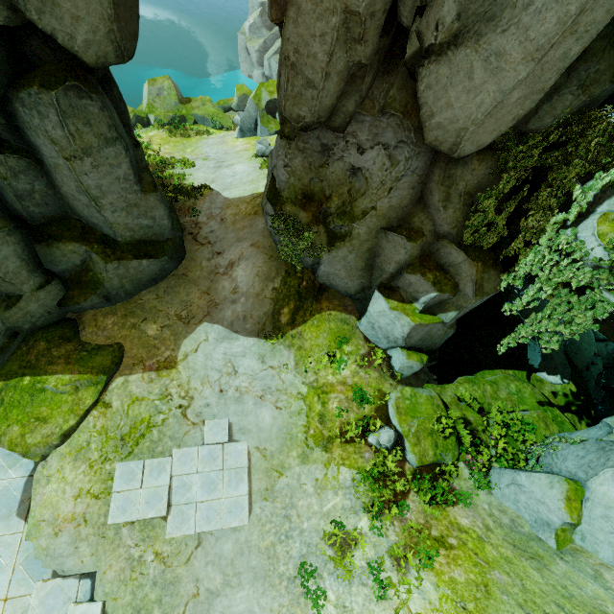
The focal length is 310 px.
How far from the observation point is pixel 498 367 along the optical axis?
13.9m

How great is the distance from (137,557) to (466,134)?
1430 centimetres

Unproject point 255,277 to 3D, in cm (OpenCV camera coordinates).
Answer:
(-205, -117, 1227)

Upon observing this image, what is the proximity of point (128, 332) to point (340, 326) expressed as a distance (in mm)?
8150

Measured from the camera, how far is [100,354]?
11.0m

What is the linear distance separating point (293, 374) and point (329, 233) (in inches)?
219

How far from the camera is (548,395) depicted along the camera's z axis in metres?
14.0

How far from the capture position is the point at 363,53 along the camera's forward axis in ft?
22.4

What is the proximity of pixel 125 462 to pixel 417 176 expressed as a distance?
12567mm

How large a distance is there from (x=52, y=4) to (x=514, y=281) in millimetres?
13017

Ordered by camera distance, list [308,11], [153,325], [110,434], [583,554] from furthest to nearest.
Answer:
[153,325] → [110,434] → [583,554] → [308,11]

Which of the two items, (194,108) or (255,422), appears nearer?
(255,422)

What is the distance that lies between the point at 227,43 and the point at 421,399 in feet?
256

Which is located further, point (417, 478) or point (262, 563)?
point (417, 478)

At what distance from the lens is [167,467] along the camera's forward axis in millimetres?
9750

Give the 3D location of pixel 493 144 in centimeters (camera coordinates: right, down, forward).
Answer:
(506, -441, 833)

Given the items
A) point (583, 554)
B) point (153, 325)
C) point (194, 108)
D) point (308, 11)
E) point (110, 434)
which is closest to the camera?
point (308, 11)

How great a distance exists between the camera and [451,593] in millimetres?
7984

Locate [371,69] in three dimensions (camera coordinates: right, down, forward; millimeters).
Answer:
(1590, -5831, 7539)

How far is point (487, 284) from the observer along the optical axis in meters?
9.98

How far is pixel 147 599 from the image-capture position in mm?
8406

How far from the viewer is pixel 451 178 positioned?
346 inches

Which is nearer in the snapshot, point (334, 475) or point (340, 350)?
point (334, 475)
